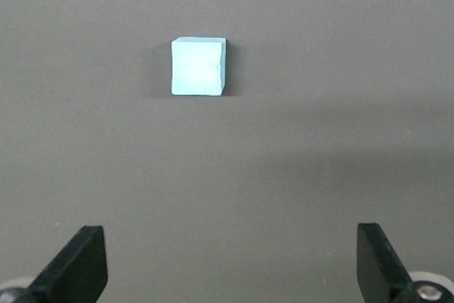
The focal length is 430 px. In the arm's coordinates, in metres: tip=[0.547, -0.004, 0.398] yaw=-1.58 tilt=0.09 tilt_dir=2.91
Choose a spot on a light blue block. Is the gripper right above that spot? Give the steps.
Light blue block: pixel (198, 56)
Going straight down, the gripper lands at: (258, 83)
Gap right in the image ≈ -0.067 m
Gap up in the image ≈ 0.042 m
Image right, in the arm's axes = (cos(yaw), sin(yaw)) = (cos(-1.58), sin(-1.58)) = (-0.009, -1.000)
Image up, in the arm's axes = (-sin(yaw), cos(yaw)) = (1.000, -0.009)
Move = gap right × image right + gap up × image up = -0.067 × (-0.009, -1.000) + 0.042 × (1.000, -0.009) = (0.043, 0.067) m
New position = tip + move = (0.547, -0.004) + (0.043, 0.067) = (0.590, 0.063) m
Distance to move = √(0.043² + 0.067²) = 0.080 m
Lined up (within 0.02 m)? 0.080 ≥ 0.02, so no
